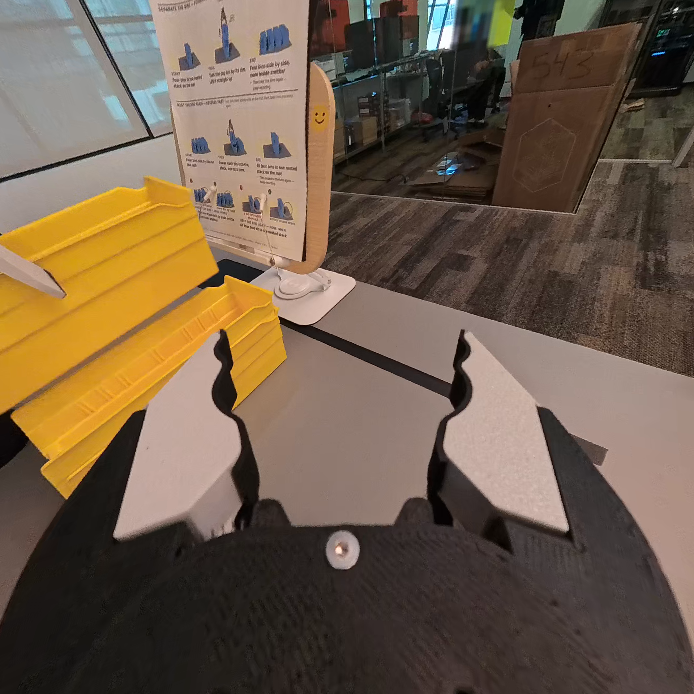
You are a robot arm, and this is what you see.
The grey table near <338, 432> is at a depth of 14.8 in.
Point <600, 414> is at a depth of 13.7 in.
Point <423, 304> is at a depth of 20.9 in.
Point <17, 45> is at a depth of 74.3 in.
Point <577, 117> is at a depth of 70.8 in.
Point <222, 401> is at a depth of 3.7 in.
